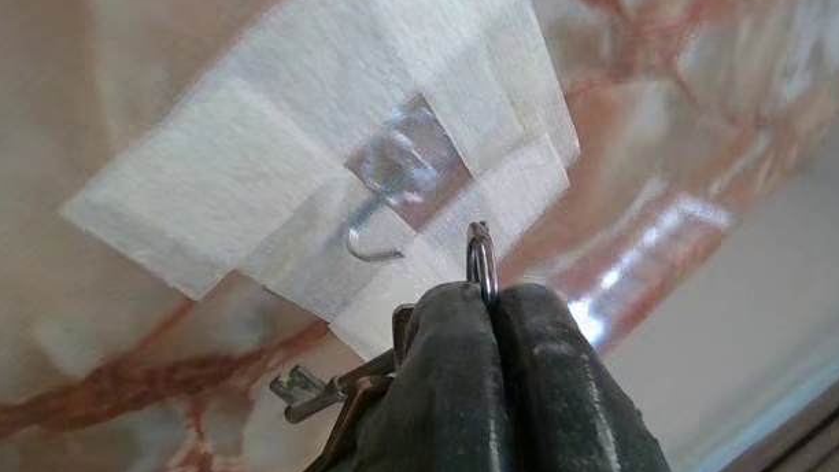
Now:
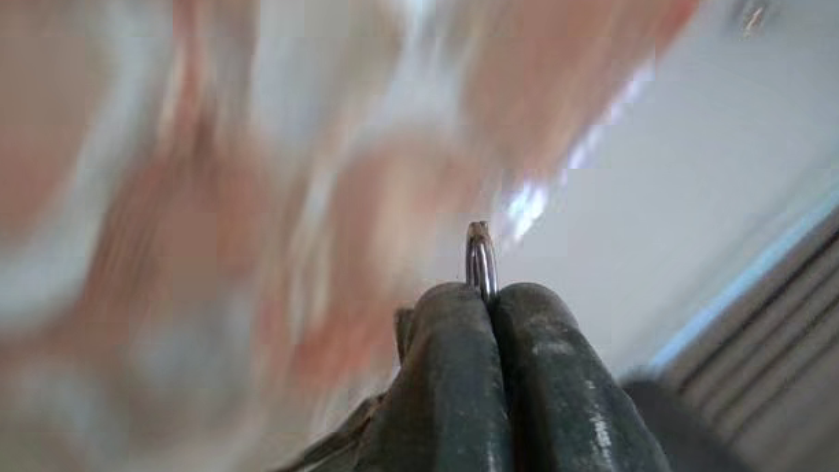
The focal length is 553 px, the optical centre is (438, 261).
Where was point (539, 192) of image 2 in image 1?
hidden
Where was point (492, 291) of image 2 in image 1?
on the gripper
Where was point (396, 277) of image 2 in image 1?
out of view
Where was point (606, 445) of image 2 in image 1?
on the gripper
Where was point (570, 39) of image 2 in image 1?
hidden
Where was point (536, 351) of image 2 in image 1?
on the gripper
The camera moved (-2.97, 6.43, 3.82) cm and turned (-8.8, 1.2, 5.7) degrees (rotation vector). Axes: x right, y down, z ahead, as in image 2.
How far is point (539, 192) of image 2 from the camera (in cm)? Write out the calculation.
Same point in image 1: hidden, so can't triangulate
Depth ≈ 25.0 cm
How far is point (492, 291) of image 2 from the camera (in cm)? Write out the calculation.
Same point in image 1: it moves with the camera, so can't triangulate
Depth ≈ 9.3 cm
